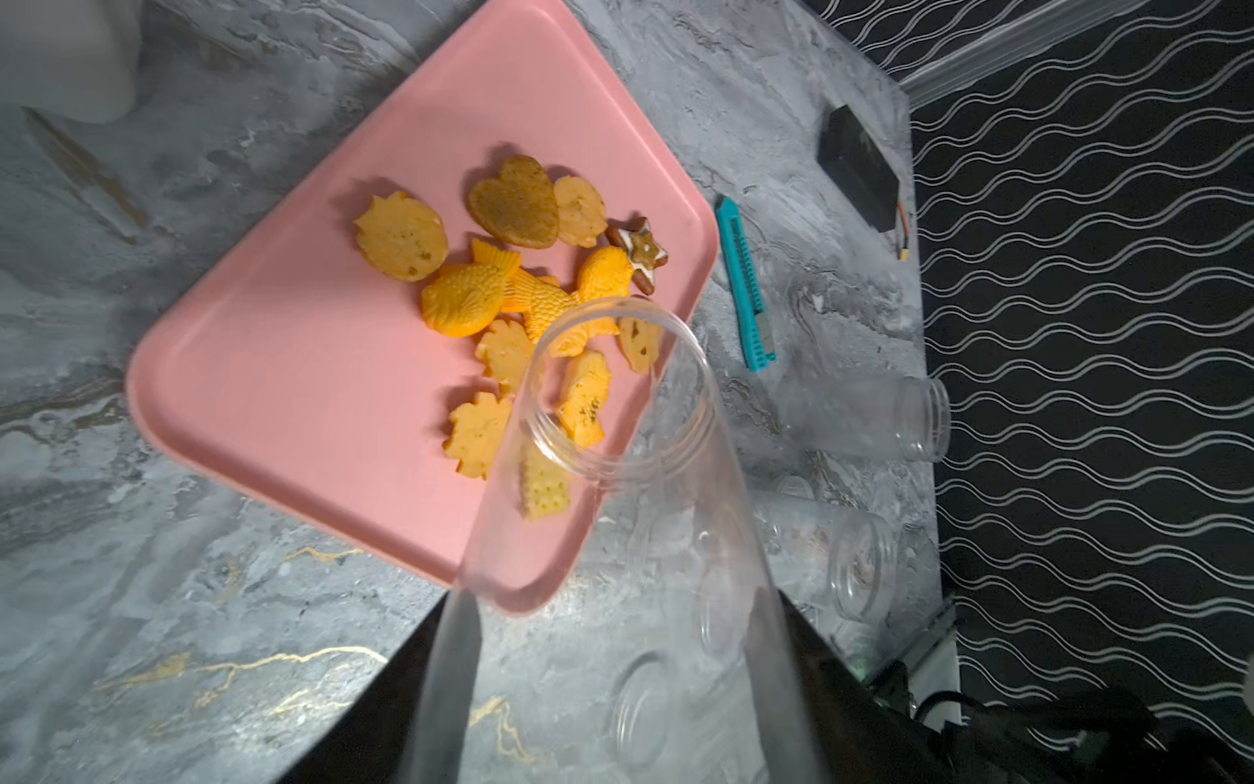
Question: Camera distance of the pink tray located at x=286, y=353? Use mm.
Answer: 195 millimetres.

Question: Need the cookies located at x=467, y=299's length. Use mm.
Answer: 58 millimetres.

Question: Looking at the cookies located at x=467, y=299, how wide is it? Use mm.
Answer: 35 millimetres.

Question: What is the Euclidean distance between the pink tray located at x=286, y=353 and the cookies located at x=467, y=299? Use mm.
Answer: 82 millimetres.

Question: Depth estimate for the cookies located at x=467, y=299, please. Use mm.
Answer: 225 millimetres.

